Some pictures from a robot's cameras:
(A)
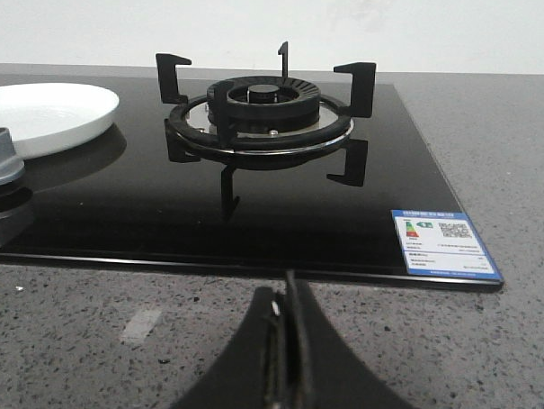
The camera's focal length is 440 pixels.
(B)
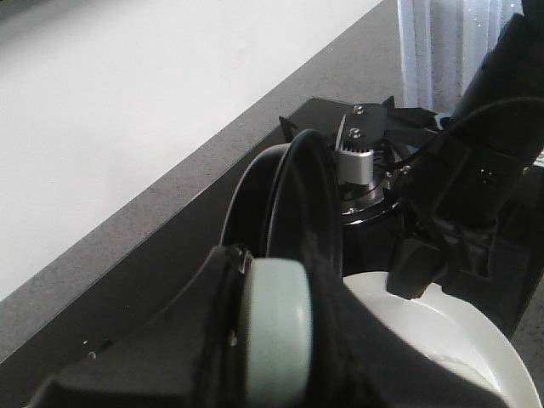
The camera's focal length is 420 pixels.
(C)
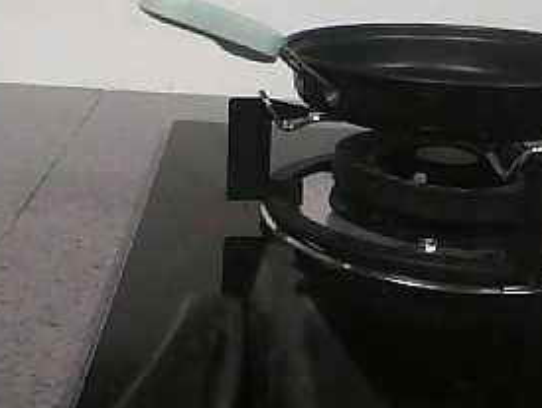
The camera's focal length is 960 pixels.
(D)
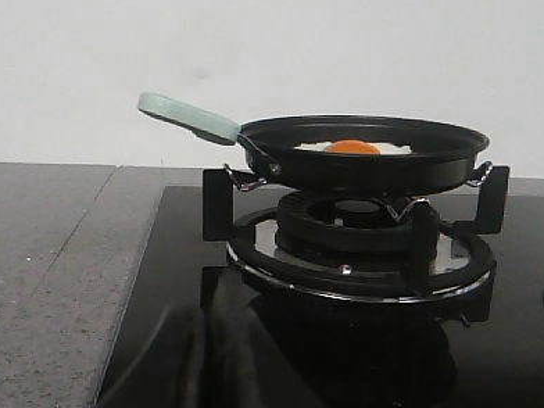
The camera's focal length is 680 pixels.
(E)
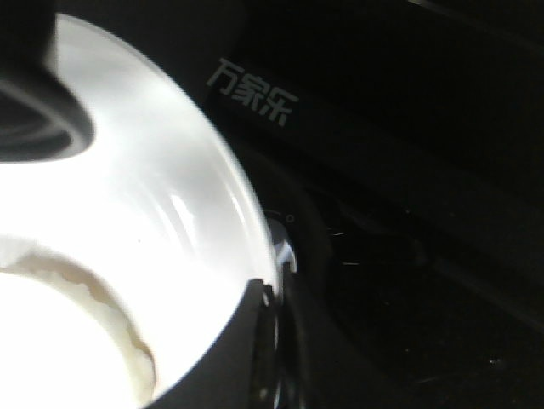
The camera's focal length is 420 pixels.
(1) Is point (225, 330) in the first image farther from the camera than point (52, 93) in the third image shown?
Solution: No.
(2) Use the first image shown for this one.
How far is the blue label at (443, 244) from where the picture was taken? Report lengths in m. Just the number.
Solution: 0.250
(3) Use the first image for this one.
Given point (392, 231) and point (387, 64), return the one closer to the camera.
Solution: point (392, 231)
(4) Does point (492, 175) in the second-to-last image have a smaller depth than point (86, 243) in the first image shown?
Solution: No.
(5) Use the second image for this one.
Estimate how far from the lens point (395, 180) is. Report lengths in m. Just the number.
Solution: 0.290
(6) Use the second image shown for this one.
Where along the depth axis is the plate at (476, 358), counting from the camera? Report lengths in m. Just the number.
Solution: 0.306
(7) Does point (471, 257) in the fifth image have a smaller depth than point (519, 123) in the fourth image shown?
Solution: Yes.
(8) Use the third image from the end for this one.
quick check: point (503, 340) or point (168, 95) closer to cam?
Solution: point (503, 340)
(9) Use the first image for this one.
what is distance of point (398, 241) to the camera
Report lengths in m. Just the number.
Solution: 0.254
